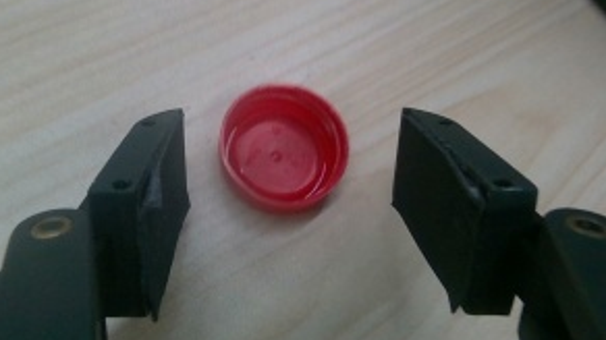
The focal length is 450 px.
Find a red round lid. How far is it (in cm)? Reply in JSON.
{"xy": [283, 148], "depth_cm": 12.3}
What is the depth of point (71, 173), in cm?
11.4
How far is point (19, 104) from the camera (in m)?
0.119
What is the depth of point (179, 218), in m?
0.102
